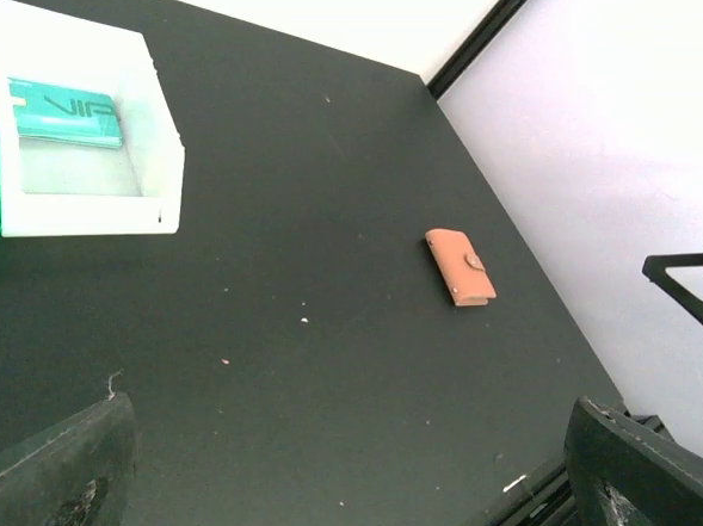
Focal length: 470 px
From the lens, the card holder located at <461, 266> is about 60 cm away.
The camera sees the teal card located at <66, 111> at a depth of 41 cm.
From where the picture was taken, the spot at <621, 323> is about 76 cm away.
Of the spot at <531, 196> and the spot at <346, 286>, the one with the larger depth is the spot at <531, 196>.
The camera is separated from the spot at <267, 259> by 46 cm.
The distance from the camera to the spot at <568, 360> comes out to 67 cm.
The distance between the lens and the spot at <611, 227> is 76 cm.
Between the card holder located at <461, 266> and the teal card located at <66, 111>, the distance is 46 cm.
